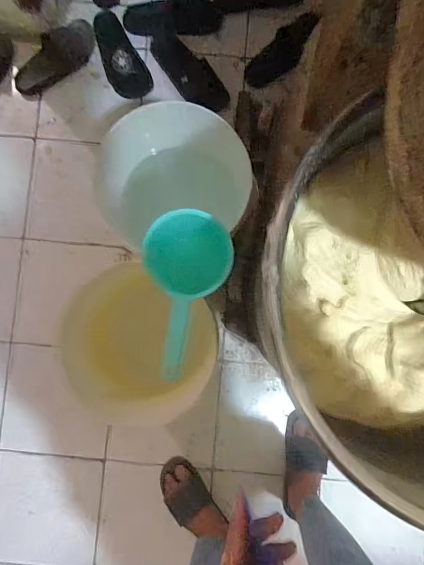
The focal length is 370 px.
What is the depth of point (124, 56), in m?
0.983
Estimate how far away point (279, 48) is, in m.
1.013
